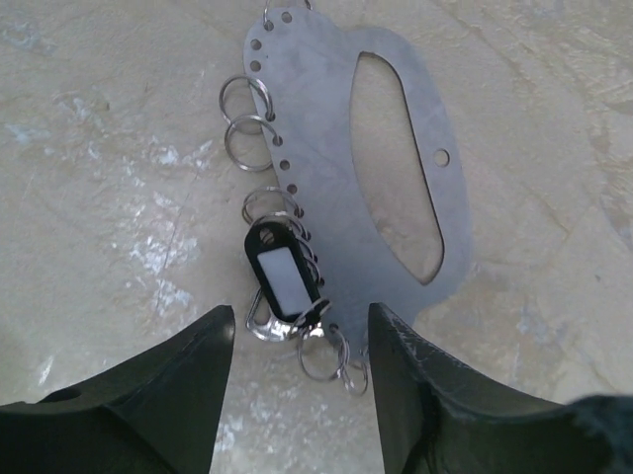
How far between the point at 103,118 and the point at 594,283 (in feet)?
0.774

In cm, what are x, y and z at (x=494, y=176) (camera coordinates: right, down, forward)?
(8.2, -2.8, 19.6)

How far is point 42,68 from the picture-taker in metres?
0.166

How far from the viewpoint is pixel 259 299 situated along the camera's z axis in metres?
0.181

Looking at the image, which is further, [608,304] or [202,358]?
[608,304]

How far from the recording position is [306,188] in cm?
18.3

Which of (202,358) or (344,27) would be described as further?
(344,27)

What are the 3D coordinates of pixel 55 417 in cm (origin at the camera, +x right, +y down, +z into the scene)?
(-2.9, 2.0, 4.6)

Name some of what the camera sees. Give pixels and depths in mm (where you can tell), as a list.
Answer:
- keyring [309,128]
- table [46,197]: 168 mm
- small silver key [266,325]: 182 mm
- black tag [279,272]: 169 mm

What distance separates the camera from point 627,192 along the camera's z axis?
0.678 feet

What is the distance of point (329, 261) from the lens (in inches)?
7.22

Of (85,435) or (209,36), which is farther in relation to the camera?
(209,36)

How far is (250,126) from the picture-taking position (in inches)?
7.04

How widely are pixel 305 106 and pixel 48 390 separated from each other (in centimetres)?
15.6

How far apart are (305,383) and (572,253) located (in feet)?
0.466

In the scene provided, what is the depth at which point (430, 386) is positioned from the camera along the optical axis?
0.080 m

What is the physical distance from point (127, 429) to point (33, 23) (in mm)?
172

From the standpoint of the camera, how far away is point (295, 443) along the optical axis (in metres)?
0.186
